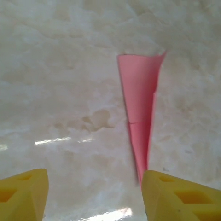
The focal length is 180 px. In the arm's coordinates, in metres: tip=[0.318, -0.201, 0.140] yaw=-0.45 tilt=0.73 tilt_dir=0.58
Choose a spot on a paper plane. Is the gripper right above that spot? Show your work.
Paper plane: at (139, 111)
Where the gripper would land: (49, 157)
Gap right in the image ≈ 0.127 m
Gap up in the image ≈ 0.062 m
Image right, in the arm's axes = (cos(yaw), sin(yaw)) = (cos(-0.45), sin(-0.45)) = (0.900, -0.435)
Image up, in the arm's axes = (-sin(yaw), cos(yaw)) = (0.435, 0.900)
Move = gap right × image right + gap up × image up = 0.127 × (0.900, -0.435) + 0.062 × (0.435, 0.900) = (0.141, 0.001) m
Goal = tip + move = (0.318, -0.201) + (0.141, 0.001) = (0.459, -0.200) m
Distance to move = √(0.141² + 0.001²) = 0.141 m
Lined up (within 0.02 m)? 0.141 ≥ 0.02, so no
